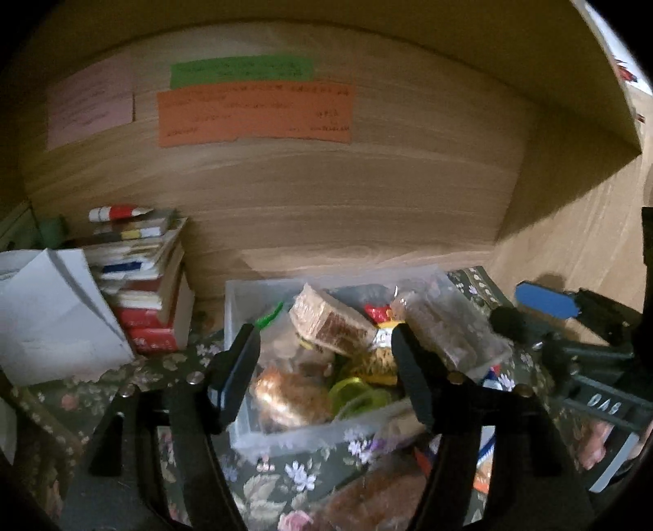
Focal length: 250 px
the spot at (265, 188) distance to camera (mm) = 258
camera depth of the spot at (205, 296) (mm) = 315
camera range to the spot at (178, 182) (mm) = 225
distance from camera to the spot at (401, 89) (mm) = 218
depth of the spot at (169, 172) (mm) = 215
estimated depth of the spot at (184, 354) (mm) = 219
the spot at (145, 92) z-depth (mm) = 154
